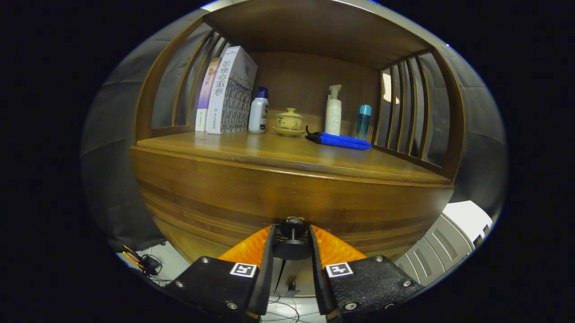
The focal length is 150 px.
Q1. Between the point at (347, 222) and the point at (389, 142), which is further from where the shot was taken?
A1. the point at (389, 142)

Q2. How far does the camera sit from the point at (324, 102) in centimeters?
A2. 43.7 cm

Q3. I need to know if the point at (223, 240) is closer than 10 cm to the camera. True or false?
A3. false

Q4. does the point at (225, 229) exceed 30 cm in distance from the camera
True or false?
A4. false

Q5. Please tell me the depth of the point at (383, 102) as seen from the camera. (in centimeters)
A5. 38.5 cm

